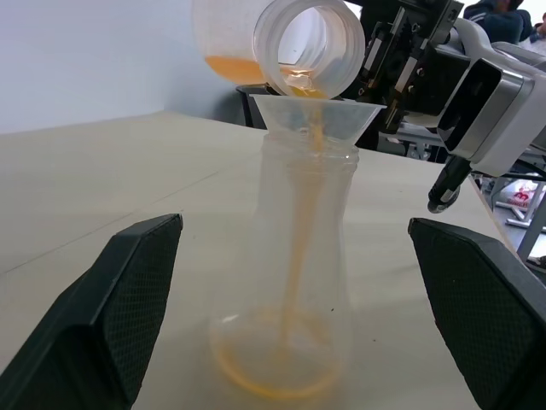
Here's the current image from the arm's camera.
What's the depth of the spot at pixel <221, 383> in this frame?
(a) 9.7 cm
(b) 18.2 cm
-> (b)
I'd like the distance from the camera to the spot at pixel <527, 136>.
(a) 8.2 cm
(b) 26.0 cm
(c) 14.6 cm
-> (c)
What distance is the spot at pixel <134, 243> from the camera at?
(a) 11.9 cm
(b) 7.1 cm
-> (b)
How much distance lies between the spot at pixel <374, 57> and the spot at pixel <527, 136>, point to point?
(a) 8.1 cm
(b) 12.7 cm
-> (a)
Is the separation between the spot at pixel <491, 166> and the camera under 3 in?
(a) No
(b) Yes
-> (a)
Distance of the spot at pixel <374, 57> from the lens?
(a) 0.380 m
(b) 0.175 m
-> (b)
